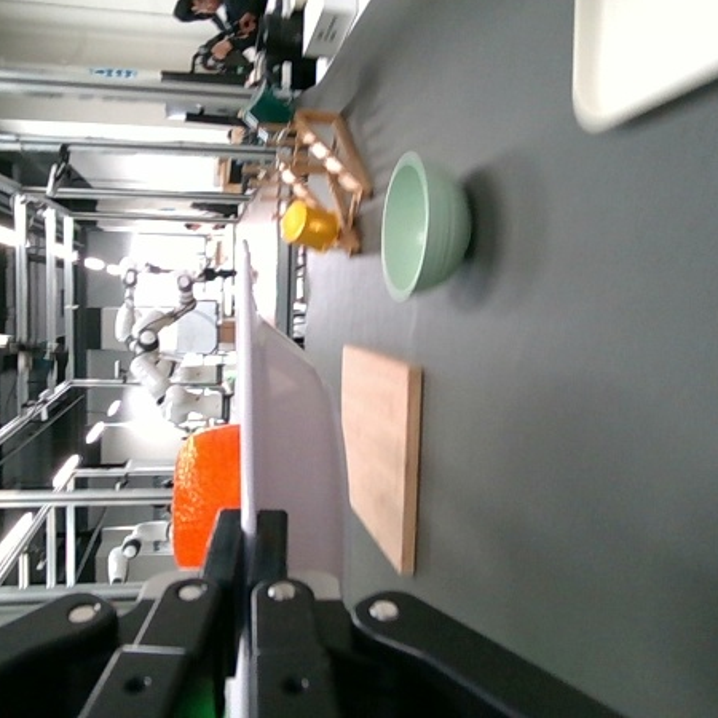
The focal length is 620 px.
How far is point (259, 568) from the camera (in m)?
0.131
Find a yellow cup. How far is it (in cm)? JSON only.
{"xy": [313, 227], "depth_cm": 97.1}
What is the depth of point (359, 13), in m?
1.055
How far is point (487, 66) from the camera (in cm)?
54.5
